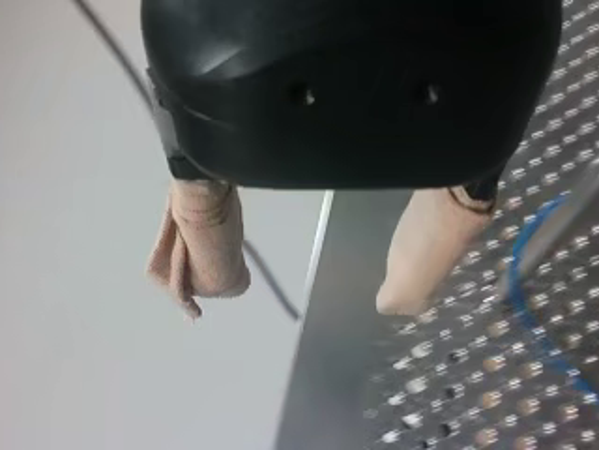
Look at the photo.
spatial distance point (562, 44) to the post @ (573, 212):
227 millimetres.
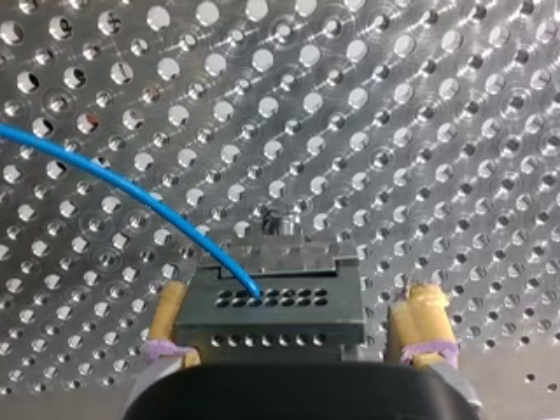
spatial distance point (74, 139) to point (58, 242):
56 millimetres.
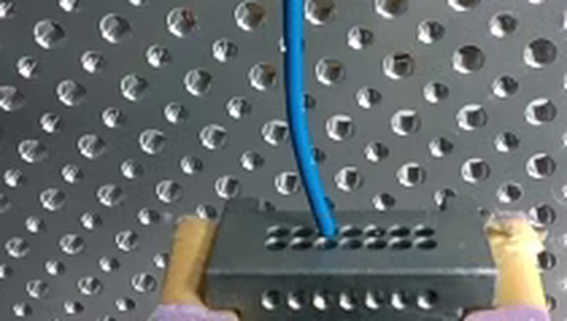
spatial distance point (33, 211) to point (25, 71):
55 millimetres.
